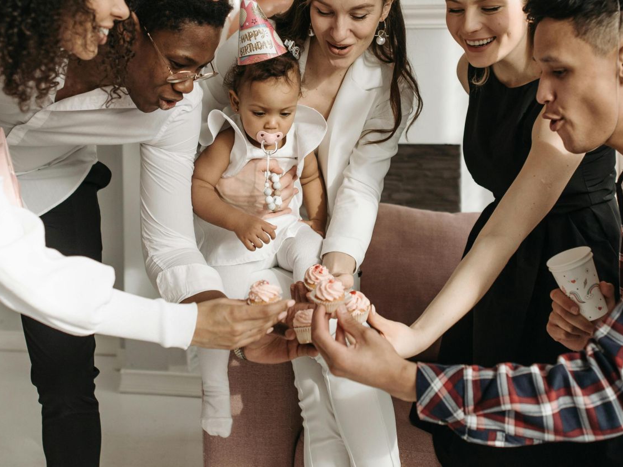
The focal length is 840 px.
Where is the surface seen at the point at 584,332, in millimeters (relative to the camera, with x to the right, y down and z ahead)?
(500, 182, 1544)

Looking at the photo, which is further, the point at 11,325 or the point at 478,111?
the point at 11,325

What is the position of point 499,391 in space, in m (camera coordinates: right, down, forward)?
(0.28, 0.23, 1.24)

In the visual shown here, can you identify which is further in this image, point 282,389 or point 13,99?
point 282,389

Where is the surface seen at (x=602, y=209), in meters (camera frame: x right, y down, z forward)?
(0.65, -0.05, 1.87)

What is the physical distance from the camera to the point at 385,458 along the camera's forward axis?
1.86m

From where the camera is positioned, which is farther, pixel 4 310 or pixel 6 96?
pixel 4 310

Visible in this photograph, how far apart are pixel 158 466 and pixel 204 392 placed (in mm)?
843

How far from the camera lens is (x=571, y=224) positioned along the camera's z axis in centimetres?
185

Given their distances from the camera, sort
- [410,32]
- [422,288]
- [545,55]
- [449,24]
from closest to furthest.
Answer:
[545,55]
[449,24]
[422,288]
[410,32]

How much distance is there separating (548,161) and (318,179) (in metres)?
0.65

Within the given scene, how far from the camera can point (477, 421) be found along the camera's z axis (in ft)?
4.08

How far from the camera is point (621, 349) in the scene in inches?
46.7

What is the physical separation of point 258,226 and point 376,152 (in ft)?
1.37

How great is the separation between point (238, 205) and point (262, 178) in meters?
0.09

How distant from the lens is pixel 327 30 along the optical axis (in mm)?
1947

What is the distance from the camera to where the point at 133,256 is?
327cm

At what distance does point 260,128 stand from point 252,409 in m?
0.69

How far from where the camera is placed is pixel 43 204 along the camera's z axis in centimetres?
181

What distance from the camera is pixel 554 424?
1210 millimetres

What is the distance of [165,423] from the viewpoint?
313cm

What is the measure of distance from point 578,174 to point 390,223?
673 mm

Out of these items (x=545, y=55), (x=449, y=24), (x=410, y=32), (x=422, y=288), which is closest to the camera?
(x=545, y=55)
